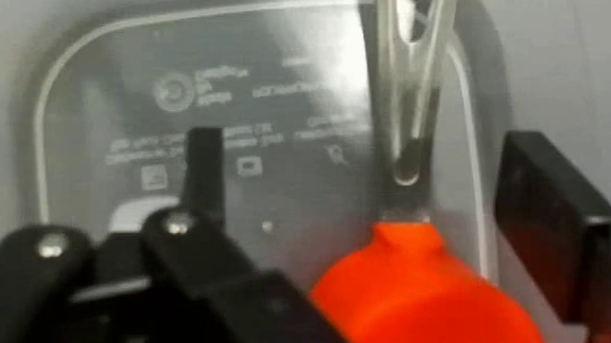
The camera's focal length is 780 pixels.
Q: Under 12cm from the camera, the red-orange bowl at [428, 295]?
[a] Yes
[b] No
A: [b]
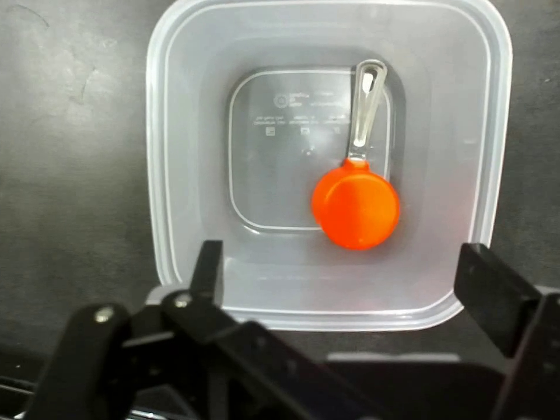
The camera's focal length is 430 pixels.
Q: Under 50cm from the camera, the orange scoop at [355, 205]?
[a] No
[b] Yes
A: [b]
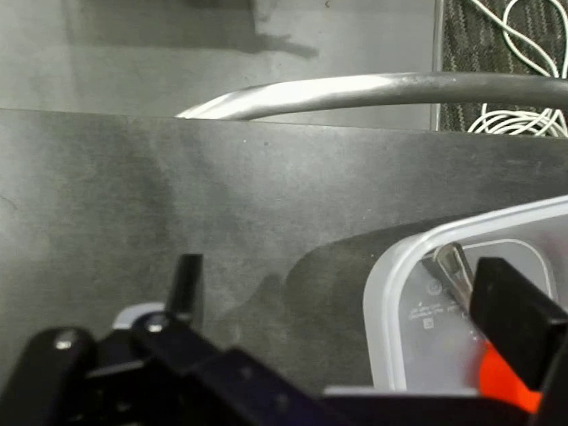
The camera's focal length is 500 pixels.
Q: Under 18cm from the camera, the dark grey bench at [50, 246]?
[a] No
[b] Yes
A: [a]
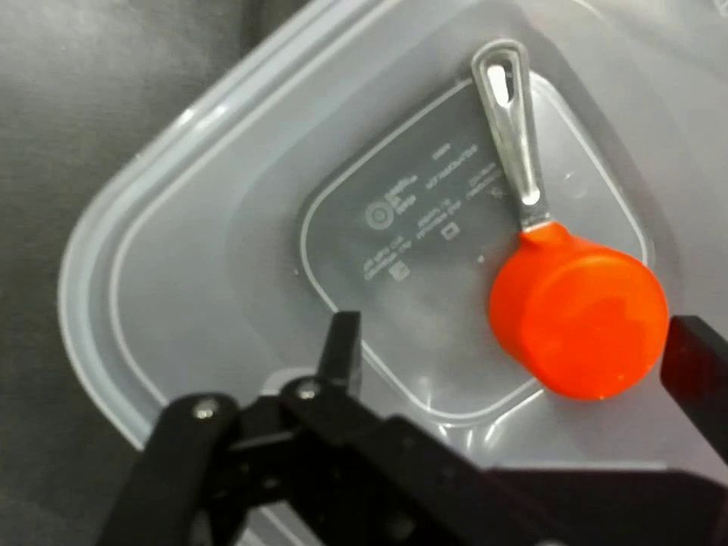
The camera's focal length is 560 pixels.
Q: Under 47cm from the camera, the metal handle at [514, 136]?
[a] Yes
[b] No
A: [a]
